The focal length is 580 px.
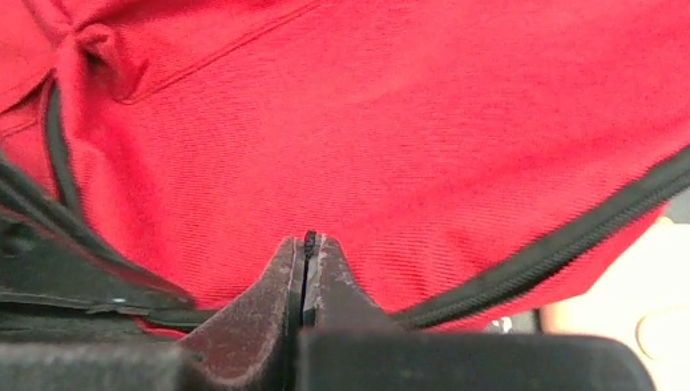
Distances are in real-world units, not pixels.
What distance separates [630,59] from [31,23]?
0.261m

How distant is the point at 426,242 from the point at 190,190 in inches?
4.11

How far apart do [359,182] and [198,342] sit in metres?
0.159

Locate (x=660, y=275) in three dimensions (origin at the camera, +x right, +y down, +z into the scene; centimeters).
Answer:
(14.9, 3.8, 27.3)

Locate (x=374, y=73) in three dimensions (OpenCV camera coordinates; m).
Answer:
(0.013, -0.054, 0.254)

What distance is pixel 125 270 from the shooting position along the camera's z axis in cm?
17.0

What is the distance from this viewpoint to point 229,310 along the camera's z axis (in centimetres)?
9.5

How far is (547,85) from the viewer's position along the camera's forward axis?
23.1 centimetres

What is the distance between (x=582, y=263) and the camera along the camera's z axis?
0.619 ft

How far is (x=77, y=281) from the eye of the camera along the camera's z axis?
5.94 inches

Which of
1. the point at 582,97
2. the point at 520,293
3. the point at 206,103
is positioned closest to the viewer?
the point at 520,293

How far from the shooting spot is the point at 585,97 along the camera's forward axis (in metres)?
0.223

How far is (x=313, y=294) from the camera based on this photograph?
10.3 centimetres

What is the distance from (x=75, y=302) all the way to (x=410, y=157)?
13.4 centimetres

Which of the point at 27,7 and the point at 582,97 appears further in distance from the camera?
the point at 27,7

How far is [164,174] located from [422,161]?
0.358 feet

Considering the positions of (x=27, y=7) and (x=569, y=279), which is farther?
(x=27, y=7)

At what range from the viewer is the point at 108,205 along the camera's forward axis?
222 millimetres

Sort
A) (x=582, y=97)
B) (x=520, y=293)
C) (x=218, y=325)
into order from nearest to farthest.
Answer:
(x=218, y=325) → (x=520, y=293) → (x=582, y=97)

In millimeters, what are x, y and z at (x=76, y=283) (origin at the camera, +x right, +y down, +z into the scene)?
(-71, 23, 150)

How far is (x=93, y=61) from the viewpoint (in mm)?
254

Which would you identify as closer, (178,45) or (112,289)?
(112,289)
